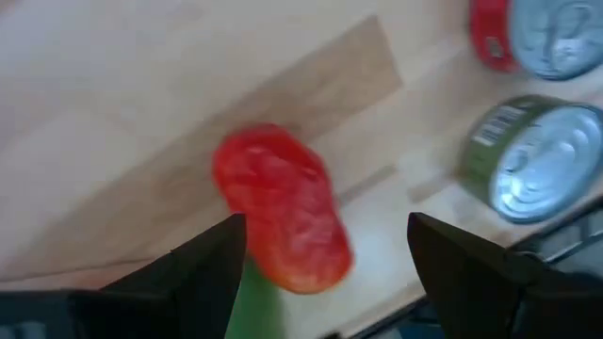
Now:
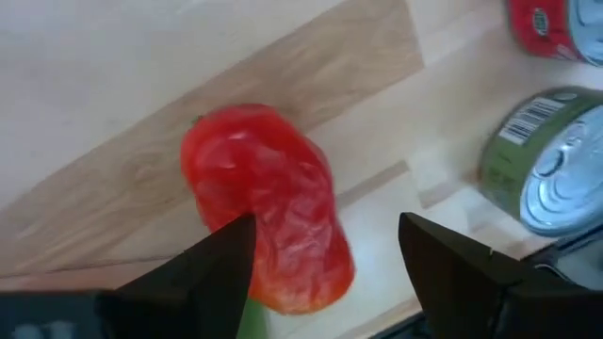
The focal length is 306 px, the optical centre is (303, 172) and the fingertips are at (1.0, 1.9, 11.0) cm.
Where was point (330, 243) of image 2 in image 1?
[332, 233]
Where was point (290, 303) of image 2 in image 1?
[301, 284]
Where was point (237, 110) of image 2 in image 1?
[253, 130]
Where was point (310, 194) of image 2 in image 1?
[313, 193]
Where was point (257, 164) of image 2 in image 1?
[270, 171]
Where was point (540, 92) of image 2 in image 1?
[505, 101]
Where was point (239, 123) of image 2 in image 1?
[255, 140]
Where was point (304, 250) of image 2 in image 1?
[311, 238]
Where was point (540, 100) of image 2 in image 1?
[504, 108]
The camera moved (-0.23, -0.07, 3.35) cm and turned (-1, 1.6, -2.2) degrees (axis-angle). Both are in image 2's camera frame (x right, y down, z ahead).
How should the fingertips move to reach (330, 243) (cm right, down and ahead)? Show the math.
Same point in image 1: (332, 233)
Lens distortion: small
Without the rotation = (332, 233) rotated by (1, -1.6, 2.2) degrees = (321, 228)
Parallax in y = 228 - 243 = -15 px
Pixels from centre = 228 - 172 = 56 px
Depth = (focal length * move down - pixels from centre * move ahead) / parallax = (306 * (-0.07) - 56 * 3.35) / (-15) = (-21.42 - 187.6) / (-15) = -209.02 / (-15) = 13.9 cm
Right of the camera = (x - centre x) * depth / focal length = (330 - 303) * 13.9 / 306 = 1.2 cm
Down from the camera = (y - centre y) * depth / focal length = (243 - 172) * 13.9 / 306 = 3.2 cm
From the fingertips = (right, down, depth) - fingertips = (1.2, 3.2, 13.9) - (1.0, 1.9, 11.0) = (0.2, 1.3, 2.9) cm
Between the fingers? no
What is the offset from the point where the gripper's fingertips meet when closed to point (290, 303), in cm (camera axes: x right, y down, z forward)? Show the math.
Same point in image 1: (301, 284)
Lens distortion: small
Without the rotation = (301, 284) rotated by (1, -1.6, 2.2) degrees = (288, 278)
Parallax in y = 278 - 303 = -25 px
Pixels from centre = 278 - 172 = 106 px
Depth = (focal length * move down - pixels from centre * move ahead) / parallax = (306 * (-0.07) - 106 * 3.35) / (-25) = (-21.42 - 355.1) / (-25) = -376.52 / (-25) = 15.1 cm
Right of the camera = (x - centre x) * depth / focal length = (290 - 303) * 15.1 / 306 = -0.6 cm
Down from the camera = (y - centre y) * depth / focal length = (303 - 172) * 15.1 / 306 = 6.5 cm
From the fingertips = (right, down, depth) - fingertips = (-0.6, 6.5, 15.1) - (1.0, 1.9, 11.0) = (-1.6, 4.6, 4.1) cm
Between the fingers? no
